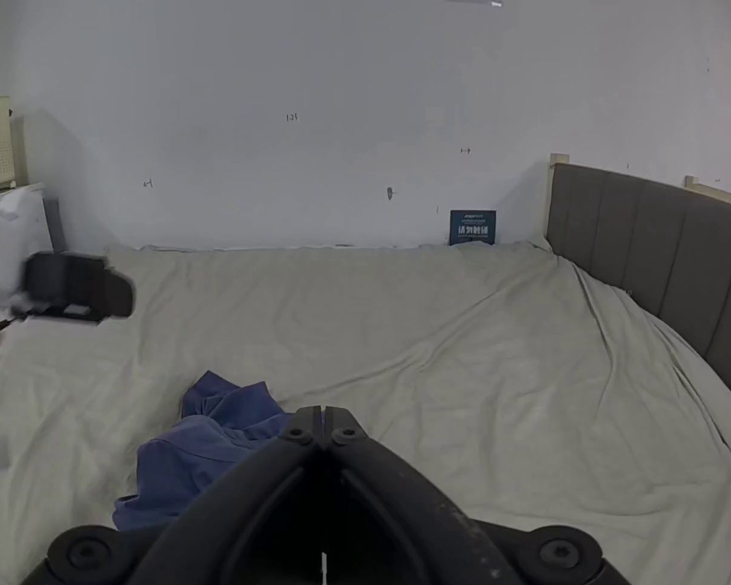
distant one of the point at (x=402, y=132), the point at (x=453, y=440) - The point at (x=402, y=132).
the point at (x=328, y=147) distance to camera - 111 centimetres.
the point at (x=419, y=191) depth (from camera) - 116 centimetres.
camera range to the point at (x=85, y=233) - 125 centimetres.
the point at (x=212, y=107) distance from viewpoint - 104 centimetres.
